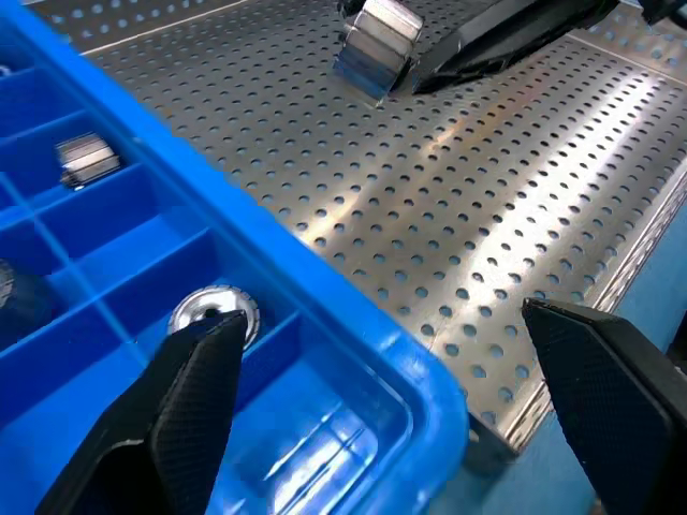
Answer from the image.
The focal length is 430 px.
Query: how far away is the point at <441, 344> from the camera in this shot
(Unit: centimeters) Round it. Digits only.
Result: 24
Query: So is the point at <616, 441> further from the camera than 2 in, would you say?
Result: yes
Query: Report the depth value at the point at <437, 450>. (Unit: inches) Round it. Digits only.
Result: 5
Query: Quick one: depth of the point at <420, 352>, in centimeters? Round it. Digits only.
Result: 13
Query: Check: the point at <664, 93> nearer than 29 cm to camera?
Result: no
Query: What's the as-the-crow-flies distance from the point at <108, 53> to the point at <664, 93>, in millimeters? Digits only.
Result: 559
